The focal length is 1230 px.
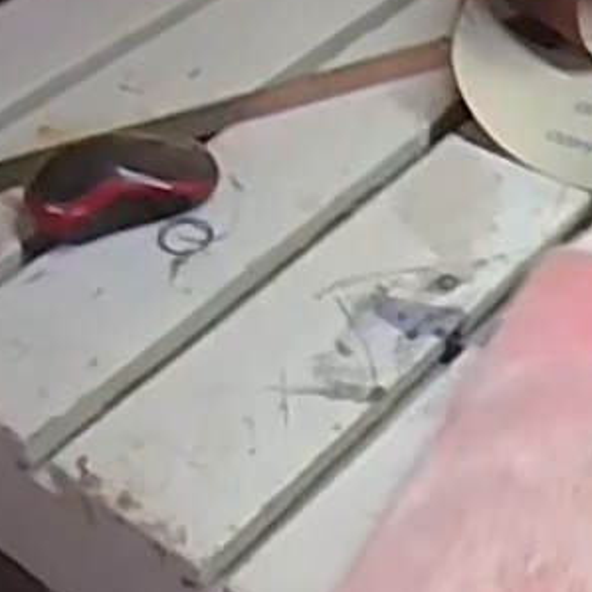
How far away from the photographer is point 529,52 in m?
0.714

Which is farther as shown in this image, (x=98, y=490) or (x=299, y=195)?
(x=299, y=195)

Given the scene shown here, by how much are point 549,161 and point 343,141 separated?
0.111 meters

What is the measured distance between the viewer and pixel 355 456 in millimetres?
513

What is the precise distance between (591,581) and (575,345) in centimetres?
12.3

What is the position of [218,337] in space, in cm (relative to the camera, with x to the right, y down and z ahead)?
(-3.5, 1.9, 57.0)

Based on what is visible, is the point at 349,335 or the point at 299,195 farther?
the point at 299,195

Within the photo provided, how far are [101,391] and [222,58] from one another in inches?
10.30

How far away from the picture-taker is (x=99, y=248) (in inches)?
24.28

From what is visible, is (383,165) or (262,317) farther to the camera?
(383,165)

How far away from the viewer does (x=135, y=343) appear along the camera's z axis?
0.568 m

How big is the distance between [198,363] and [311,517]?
3.99 inches

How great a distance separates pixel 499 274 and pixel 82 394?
0.200 meters

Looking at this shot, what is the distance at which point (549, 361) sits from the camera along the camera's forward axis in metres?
0.526

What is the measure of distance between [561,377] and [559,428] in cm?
3.0

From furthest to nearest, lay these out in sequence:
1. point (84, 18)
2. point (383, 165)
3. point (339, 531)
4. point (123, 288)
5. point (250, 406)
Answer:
point (84, 18) > point (383, 165) > point (123, 288) > point (250, 406) > point (339, 531)

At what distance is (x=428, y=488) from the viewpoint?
1.571 feet

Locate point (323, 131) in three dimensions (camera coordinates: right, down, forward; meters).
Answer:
(0.015, -0.089, 0.674)

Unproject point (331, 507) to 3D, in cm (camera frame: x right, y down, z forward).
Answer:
(1.4, 8.5, 49.5)

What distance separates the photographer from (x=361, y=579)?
45.3 cm

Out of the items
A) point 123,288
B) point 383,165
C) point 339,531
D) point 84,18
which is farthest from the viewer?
point 84,18

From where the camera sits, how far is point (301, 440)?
0.522 meters

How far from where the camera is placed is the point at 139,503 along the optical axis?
19.72 inches
